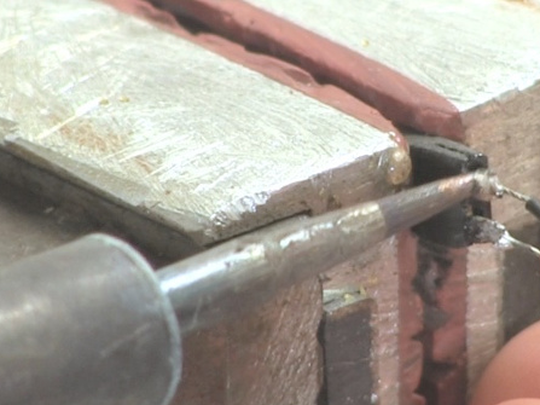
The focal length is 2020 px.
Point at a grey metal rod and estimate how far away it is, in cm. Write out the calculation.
Pixel: (298, 252)
Edges: (170, 300), (487, 177)
Span in the image = √((487 - 170)² + (300 - 177)²) = 340 px
Actual span ≈ 2.9 cm
Depth = focal length × actual span / span in the image = 2020 × 2.9 / 340 = 17.2 cm
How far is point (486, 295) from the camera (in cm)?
21.3
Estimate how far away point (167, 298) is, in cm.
16.1
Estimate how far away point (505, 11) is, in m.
0.230
